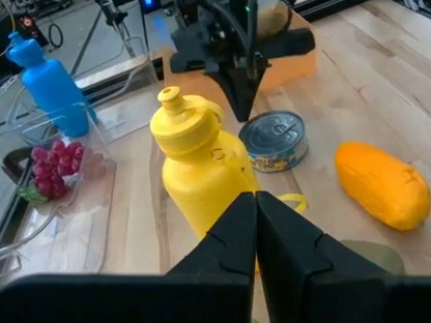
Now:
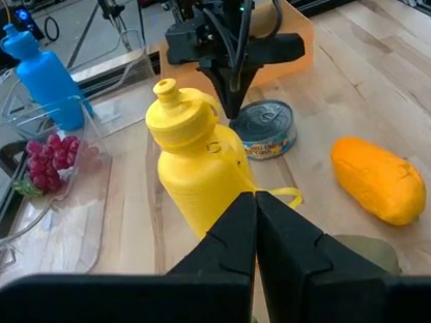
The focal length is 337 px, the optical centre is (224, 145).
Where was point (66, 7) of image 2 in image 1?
[70, 14]
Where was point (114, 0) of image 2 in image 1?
[117, 7]
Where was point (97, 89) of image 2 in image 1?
[101, 95]
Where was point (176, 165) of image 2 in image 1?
[180, 171]
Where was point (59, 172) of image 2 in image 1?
[64, 178]
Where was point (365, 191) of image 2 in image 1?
[369, 196]
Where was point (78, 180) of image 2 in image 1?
[82, 186]
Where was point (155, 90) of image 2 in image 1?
[160, 98]
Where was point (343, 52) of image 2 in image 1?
[346, 56]
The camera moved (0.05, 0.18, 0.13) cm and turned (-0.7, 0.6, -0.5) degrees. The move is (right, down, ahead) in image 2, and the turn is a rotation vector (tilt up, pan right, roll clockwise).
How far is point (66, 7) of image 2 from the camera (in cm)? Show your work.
In image 1: (70, 14)
Lens distortion: small
Corrected for the turn = (70, 14) rotated by (0.7, -0.6, 0.5) degrees = (66, 7)
Shift in x = 66 - 66 = 0 px, too small to triangulate
Depth ~ 510.0 cm
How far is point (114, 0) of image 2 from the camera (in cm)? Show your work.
In image 1: (117, 7)
Lens distortion: small
Corrected for the turn = (117, 7) rotated by (0.7, -0.6, 0.5) degrees = (114, 1)
Shift in y = 1 - 0 = 1 px, too small to triangulate
Depth ~ 103.0 cm
